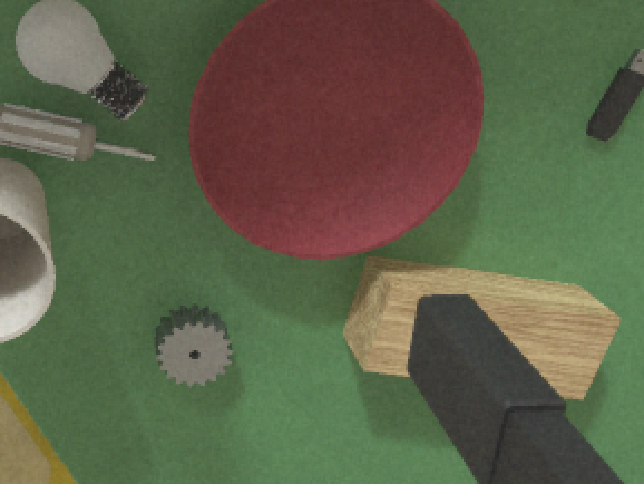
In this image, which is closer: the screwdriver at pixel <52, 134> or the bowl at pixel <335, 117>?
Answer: the screwdriver
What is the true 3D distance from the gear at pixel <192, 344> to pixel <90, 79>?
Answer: 18.6 centimeters
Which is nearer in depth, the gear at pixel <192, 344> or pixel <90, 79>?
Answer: pixel <90, 79>
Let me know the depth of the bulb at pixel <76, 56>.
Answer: 34.4 centimeters
